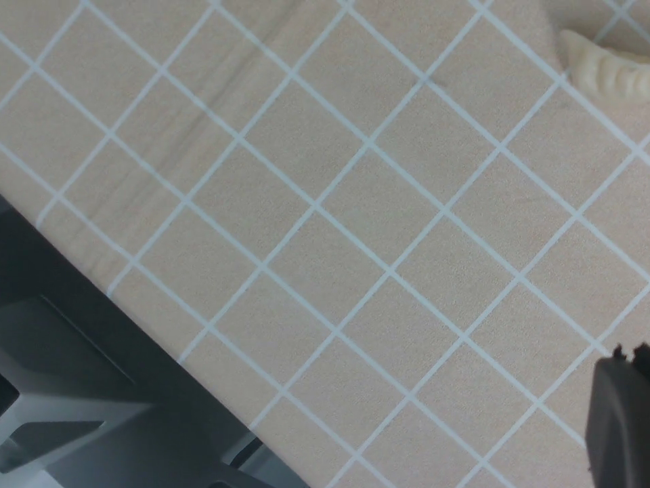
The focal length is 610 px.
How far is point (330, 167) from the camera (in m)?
0.302
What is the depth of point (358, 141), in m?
0.300
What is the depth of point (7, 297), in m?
0.471
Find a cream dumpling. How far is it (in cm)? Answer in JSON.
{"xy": [622, 68], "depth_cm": 26.6}
